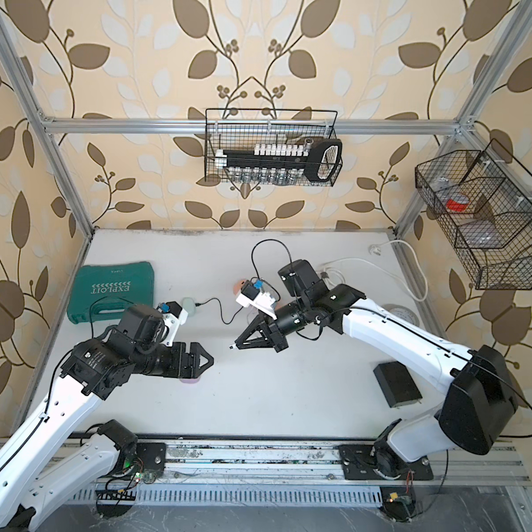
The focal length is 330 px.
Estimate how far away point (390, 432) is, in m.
0.641
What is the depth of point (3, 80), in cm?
81.7
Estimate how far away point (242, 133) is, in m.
0.933
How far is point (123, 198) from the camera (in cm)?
115.5
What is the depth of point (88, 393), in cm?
46.0
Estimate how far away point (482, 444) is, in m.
0.430
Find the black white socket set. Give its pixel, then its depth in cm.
(317, 159), 84.5 cm
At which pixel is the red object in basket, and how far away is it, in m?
(456, 203), 0.811 m
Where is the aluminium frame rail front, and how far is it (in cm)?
(93, 478), 59.5 cm
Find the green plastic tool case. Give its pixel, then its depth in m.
(95, 294), 0.995 m
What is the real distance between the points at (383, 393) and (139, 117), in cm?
100.2
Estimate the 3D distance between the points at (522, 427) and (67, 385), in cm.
98.1
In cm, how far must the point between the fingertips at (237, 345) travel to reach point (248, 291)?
13.1
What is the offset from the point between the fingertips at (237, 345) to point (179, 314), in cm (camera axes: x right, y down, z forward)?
-12.3, -7.3, -3.1
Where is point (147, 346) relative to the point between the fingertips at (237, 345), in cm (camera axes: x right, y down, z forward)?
-16.2, -3.5, -14.5
